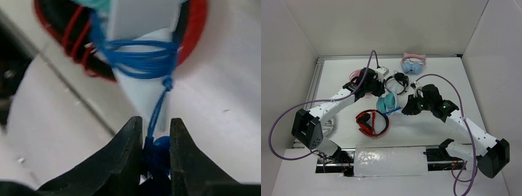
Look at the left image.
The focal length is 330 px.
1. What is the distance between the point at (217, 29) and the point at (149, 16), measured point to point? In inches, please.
6.9 inches.
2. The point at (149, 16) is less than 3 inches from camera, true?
No.
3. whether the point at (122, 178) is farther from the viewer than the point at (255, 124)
No.
